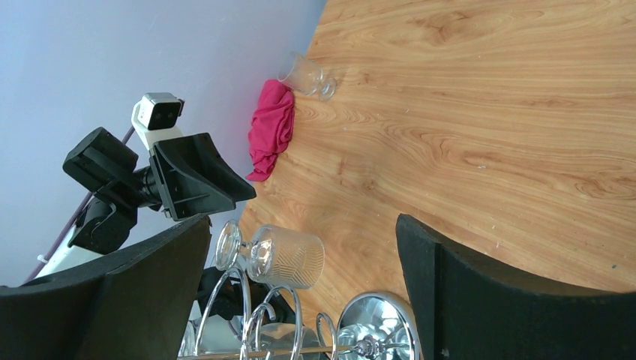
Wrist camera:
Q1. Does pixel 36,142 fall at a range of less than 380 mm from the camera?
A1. no

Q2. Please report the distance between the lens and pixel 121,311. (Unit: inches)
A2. 3.2

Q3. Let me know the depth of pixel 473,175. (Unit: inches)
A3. 16.0

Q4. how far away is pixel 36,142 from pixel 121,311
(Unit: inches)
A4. 31.5

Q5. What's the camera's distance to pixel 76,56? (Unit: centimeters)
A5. 66.0

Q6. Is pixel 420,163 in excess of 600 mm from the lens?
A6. no

